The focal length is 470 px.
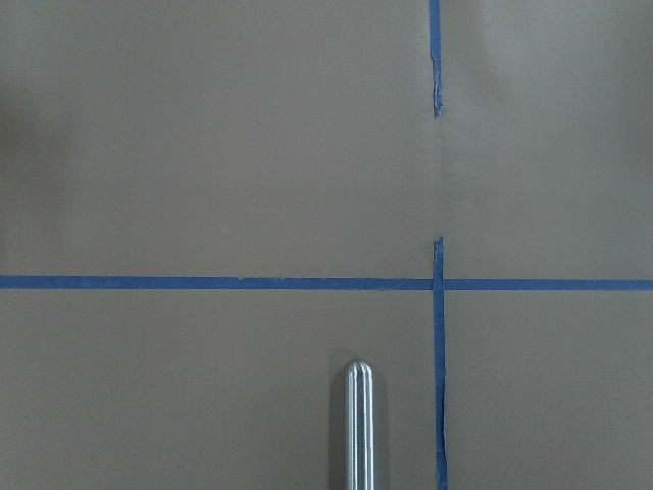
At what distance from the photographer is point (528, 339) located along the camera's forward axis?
41.1 cm

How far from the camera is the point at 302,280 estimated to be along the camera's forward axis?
1.271ft

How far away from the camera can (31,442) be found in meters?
0.346

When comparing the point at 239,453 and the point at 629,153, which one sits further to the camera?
the point at 629,153

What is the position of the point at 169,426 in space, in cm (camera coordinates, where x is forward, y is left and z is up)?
(36.2, 12.0, -13.6)

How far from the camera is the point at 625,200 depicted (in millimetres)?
439

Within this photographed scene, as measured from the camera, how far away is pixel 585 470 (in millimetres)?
408

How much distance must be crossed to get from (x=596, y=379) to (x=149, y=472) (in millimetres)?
380

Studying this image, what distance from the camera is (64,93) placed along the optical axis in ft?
1.223

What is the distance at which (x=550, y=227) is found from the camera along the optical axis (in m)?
0.425

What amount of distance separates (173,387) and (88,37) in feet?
0.939

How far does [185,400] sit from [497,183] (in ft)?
1.044

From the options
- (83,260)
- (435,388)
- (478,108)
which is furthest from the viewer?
(478,108)

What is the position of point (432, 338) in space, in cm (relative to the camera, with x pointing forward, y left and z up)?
(39.9, -8.8, -7.6)

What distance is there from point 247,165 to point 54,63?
0.558 ft

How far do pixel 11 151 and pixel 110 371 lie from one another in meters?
0.185

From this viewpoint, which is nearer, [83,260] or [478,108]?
[83,260]

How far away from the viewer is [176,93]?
38.6 centimetres

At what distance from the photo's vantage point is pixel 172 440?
36.1 centimetres

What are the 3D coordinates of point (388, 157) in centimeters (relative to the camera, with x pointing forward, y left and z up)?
(40.8, -5.3, 7.7)

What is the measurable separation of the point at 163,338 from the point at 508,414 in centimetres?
29.1

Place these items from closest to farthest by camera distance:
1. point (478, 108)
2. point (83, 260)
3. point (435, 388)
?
1. point (83, 260)
2. point (435, 388)
3. point (478, 108)
